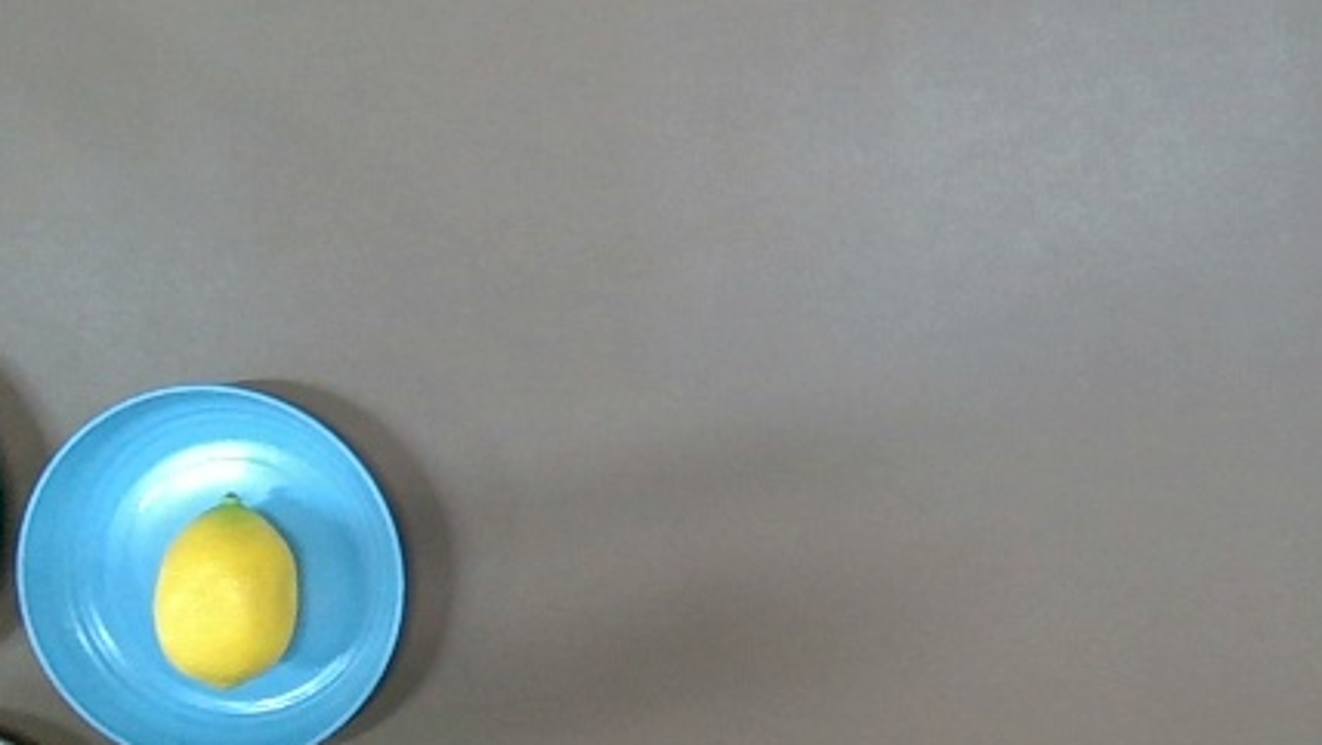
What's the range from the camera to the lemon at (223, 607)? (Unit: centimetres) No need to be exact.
56cm
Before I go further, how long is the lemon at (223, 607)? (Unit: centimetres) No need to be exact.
9cm
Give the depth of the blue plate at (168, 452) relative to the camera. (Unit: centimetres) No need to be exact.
61cm
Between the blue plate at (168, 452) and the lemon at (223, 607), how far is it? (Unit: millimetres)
102mm
